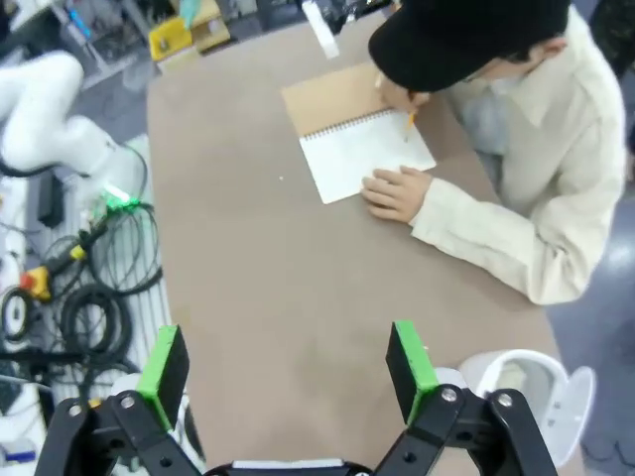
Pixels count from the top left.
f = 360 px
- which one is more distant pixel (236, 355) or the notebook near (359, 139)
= notebook near (359, 139)
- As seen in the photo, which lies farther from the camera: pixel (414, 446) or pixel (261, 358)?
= pixel (261, 358)
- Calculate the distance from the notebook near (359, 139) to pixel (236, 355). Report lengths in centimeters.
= 42.6
